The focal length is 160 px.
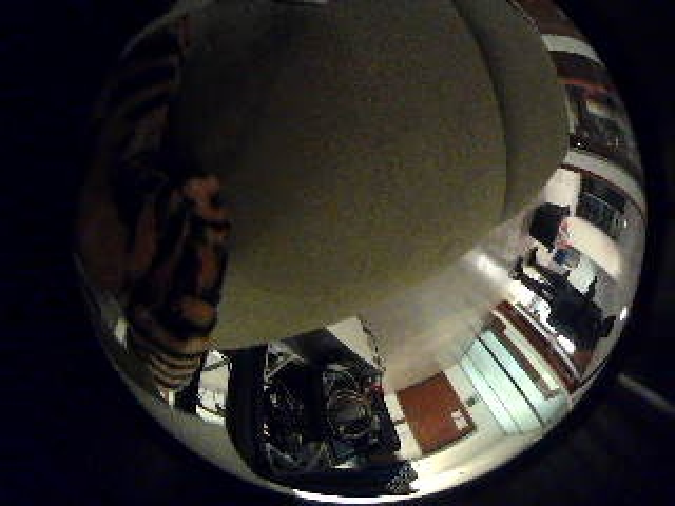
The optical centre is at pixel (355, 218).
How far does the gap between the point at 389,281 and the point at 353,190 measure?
0.269 feet

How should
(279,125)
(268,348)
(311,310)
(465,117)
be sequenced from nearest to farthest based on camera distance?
1. (279,125)
2. (465,117)
3. (311,310)
4. (268,348)

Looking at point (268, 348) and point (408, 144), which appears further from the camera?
point (268, 348)

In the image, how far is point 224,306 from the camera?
97 millimetres

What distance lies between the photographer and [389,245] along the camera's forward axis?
110mm

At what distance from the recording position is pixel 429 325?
1.081 m

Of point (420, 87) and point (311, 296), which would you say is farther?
point (311, 296)

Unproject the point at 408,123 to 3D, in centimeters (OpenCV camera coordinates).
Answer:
(2.9, -5.4, 8.3)

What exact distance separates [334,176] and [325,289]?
83 millimetres

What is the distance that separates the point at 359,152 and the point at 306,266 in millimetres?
79

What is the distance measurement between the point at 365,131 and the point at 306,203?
5.1 centimetres

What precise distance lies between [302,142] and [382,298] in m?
0.136

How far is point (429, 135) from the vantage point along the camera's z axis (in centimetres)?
8.9

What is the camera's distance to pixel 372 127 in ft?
0.263

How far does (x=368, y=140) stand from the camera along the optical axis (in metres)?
0.082

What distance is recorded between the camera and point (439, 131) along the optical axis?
0.089 meters

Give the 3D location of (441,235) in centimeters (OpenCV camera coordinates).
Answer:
(6.8, 1.6, 12.0)

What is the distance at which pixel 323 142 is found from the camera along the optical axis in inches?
3.05

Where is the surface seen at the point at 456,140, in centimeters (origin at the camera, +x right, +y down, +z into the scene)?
(6.9, -5.3, 9.4)

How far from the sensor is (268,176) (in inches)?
2.98

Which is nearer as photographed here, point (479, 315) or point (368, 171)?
point (368, 171)

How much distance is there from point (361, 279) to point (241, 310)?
0.107 meters

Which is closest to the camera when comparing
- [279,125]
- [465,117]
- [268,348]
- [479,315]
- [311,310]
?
[279,125]
